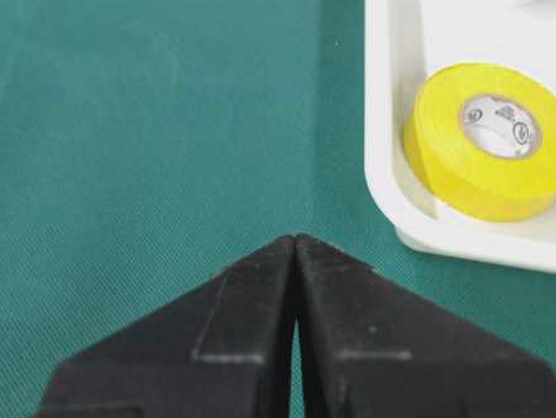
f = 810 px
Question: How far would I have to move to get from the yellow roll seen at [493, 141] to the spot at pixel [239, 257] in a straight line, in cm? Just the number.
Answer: 11.8

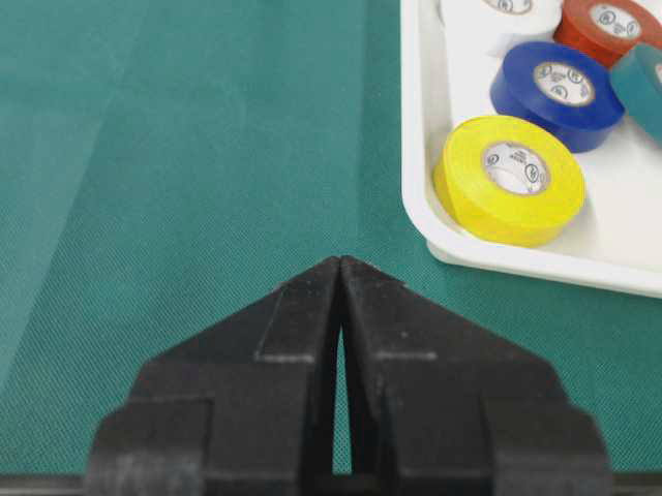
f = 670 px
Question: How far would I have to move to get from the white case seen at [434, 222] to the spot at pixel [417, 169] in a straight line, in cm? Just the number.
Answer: 2.8

